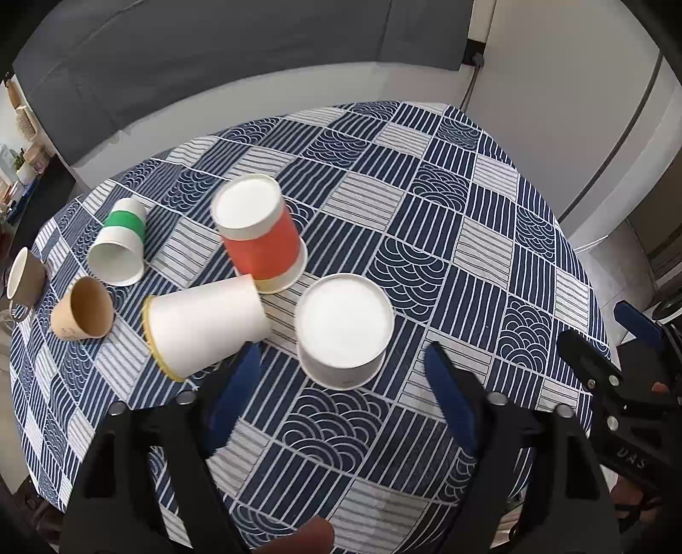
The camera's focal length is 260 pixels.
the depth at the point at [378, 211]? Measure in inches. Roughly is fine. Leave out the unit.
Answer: 11
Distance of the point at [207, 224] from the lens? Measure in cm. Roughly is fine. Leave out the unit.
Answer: 27
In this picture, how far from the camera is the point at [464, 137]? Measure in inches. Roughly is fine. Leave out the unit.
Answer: 14
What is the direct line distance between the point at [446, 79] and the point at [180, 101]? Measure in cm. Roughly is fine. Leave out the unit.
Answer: 69
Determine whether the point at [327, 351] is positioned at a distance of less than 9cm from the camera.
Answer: No.
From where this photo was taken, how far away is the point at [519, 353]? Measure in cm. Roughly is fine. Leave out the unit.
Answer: 21
